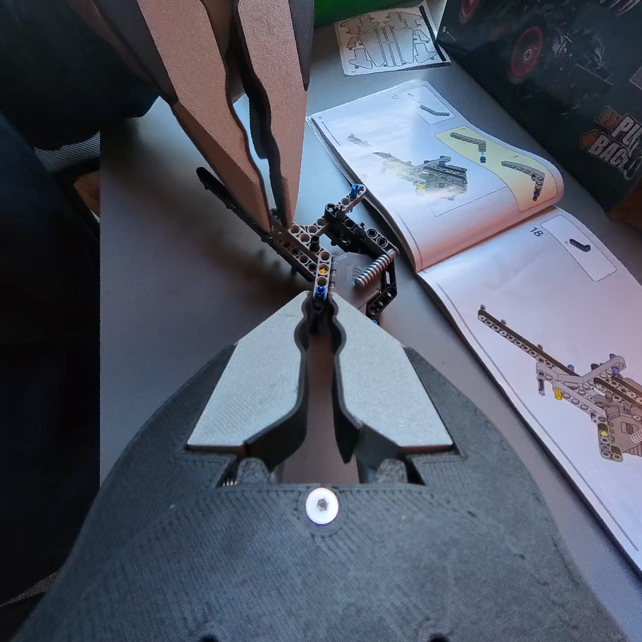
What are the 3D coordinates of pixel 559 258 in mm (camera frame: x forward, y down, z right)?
(189, -44, 168)

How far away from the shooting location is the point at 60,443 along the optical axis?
0.594 ft

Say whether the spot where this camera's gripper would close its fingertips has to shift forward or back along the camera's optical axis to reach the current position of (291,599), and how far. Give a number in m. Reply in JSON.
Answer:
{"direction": "back", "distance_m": 0.113}

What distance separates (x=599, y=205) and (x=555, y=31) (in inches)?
5.10

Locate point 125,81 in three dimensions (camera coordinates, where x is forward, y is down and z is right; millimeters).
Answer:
(227, -202, -164)

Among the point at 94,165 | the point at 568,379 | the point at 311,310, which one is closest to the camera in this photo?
the point at 311,310

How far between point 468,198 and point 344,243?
0.326 feet

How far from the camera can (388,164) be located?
22.2cm

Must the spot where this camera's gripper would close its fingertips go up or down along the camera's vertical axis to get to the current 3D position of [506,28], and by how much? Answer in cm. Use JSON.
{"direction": "up", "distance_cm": 23.0}

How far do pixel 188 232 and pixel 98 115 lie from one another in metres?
0.160

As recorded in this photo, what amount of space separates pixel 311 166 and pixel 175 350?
0.614 ft

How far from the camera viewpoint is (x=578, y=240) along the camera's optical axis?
194mm

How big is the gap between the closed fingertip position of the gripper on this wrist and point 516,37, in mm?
279

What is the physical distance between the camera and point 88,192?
27.35 inches

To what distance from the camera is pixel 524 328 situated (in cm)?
17.5

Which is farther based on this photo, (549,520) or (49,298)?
(49,298)

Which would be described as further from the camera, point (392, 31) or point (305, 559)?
point (392, 31)

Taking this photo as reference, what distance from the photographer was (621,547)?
13.4cm

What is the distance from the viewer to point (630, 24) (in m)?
0.163

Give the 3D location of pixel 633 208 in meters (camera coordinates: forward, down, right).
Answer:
(0.195, -0.082, 0.226)

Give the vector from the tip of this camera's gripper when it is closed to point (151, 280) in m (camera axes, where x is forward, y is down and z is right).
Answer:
(0.048, -0.016, -0.126)

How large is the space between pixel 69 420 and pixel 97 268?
0.426ft

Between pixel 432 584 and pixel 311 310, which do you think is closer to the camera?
pixel 432 584

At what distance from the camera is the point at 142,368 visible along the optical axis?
0.580ft

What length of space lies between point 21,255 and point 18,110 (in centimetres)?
15.0

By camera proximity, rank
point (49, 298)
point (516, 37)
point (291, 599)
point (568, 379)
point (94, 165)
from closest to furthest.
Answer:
point (291, 599)
point (568, 379)
point (49, 298)
point (516, 37)
point (94, 165)

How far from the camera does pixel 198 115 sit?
11.7 cm
